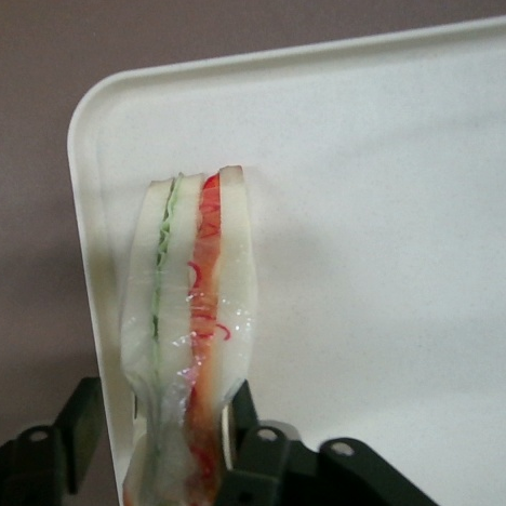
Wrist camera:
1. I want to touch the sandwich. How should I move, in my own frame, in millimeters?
right 9, then up 34, then back 12
